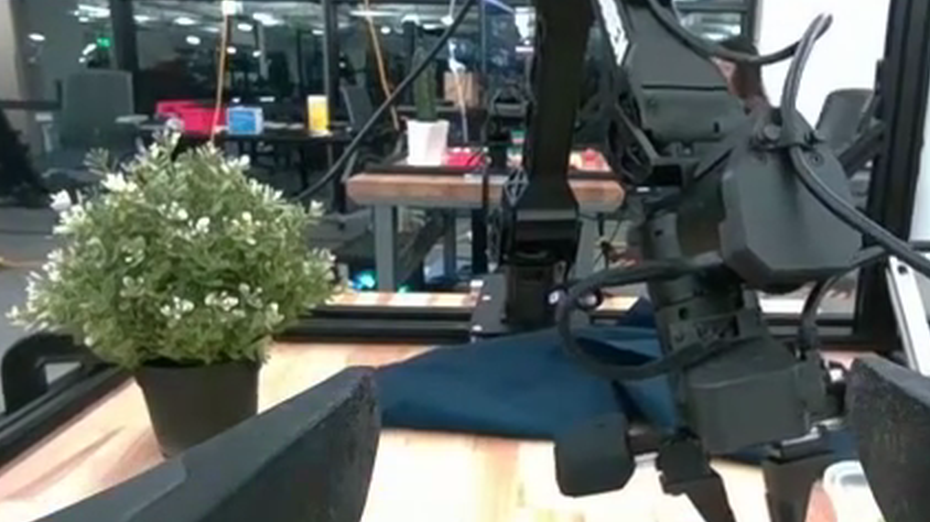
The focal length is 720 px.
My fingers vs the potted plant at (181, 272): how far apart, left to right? Should be 234 mm to the left.
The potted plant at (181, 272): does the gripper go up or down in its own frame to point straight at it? It's down in the gripper's frame.
